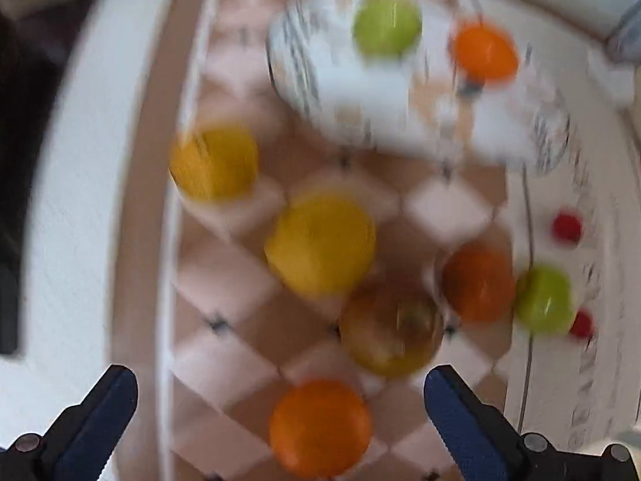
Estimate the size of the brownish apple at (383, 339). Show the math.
Actual size ≈ 5.6 cm
Endpoints: (366, 370), (416, 284)
Size in pixels = √((416 - 366)² + (370 - 284)²) = 99 px
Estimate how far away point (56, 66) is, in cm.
25.8
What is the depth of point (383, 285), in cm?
19.6
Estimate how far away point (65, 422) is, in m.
0.071
